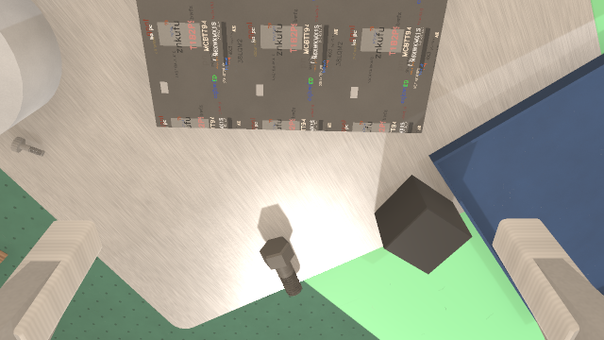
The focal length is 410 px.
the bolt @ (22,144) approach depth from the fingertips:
8.0 inches.
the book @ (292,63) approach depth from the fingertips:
8.0 inches.
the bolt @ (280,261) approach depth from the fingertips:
7.1 inches.
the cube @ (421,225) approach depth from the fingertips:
6.3 inches.
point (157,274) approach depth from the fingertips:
8.1 inches.
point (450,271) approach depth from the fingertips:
8.1 inches.
